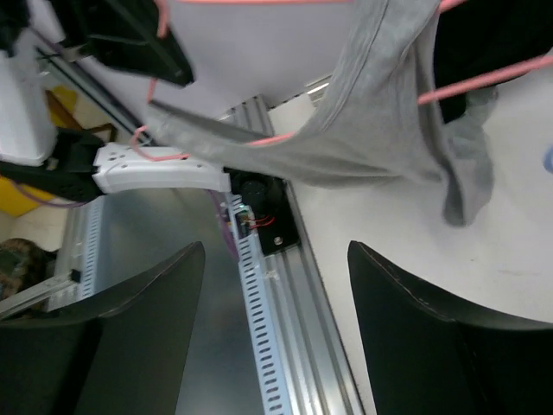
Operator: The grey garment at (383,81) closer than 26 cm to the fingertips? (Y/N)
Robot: Y
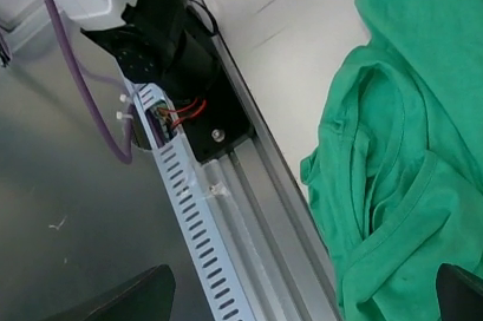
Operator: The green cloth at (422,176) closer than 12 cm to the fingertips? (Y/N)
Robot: N
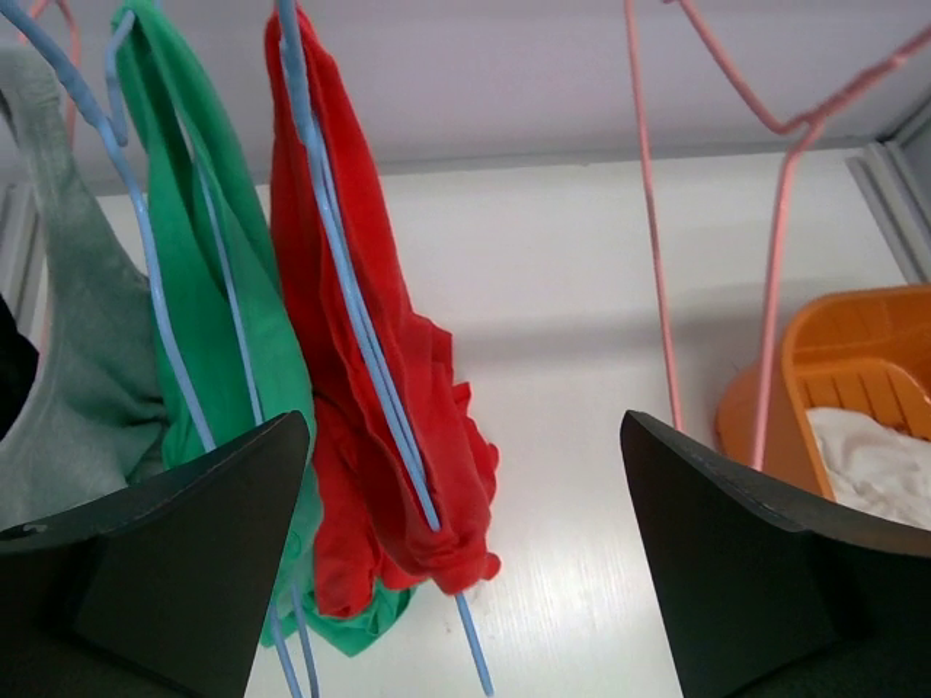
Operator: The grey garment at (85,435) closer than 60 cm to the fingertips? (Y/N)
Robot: Y
